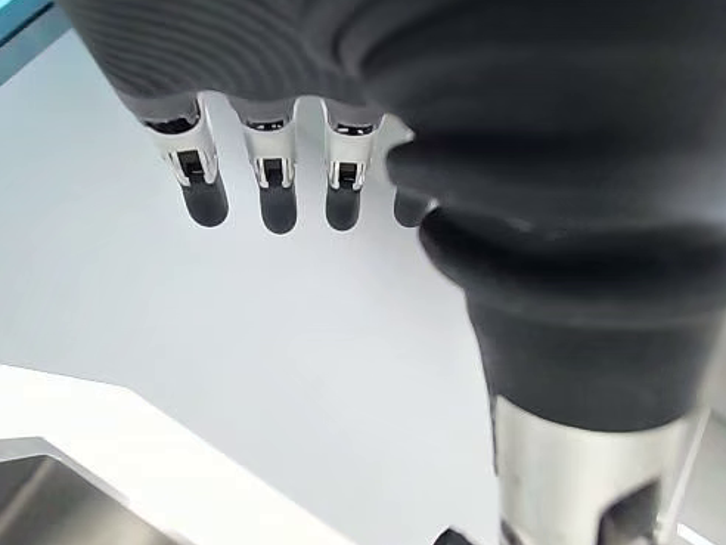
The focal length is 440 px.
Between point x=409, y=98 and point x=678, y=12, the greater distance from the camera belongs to point x=409, y=98.
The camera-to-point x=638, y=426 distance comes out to 9.7 centimeters.
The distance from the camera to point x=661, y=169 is 5.0 centimeters.
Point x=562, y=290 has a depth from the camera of 6.5 centimeters.
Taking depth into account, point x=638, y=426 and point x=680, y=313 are 4.5 centimeters apart.
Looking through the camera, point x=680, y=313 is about 6.3 centimeters away.
